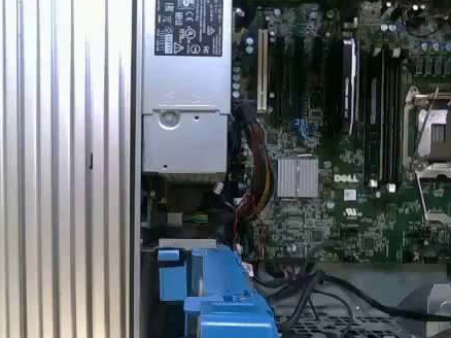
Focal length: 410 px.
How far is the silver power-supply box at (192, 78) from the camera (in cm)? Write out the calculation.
True span ≈ 6.4 cm
Endpoints: (143, 78), (230, 78)
Span in pixels = 230 - 143 = 87 px
Distance from the camera = focal length × true span / span in pixels = 410 × 6.4 / 87 = 30.2 cm
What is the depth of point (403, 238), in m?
0.450
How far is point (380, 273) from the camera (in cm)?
46.2
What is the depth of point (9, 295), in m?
0.470
